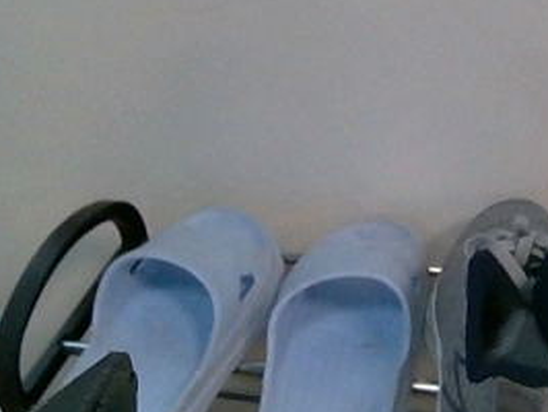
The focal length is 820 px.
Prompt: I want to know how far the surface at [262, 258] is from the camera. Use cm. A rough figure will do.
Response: 59 centimeters

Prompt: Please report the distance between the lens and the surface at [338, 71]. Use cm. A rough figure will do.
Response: 59 centimeters

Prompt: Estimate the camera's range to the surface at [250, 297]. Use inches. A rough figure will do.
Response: 22 inches

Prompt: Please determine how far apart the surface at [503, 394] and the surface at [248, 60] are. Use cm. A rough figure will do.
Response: 32 centimeters

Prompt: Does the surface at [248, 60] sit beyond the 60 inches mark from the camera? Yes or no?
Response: No

